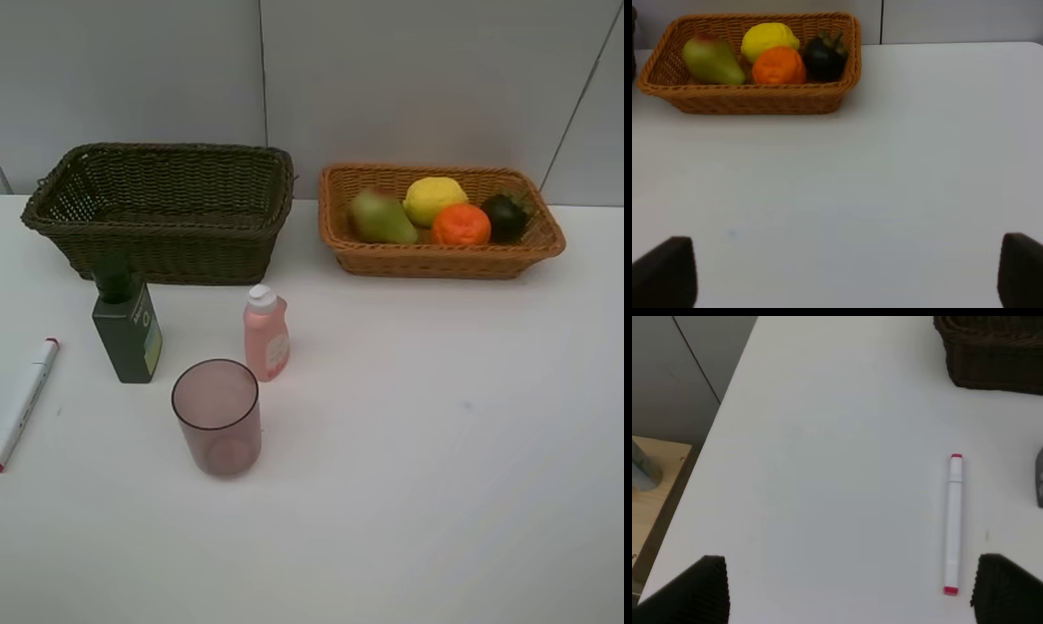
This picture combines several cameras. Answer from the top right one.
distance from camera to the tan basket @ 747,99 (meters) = 0.52
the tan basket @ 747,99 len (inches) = 12
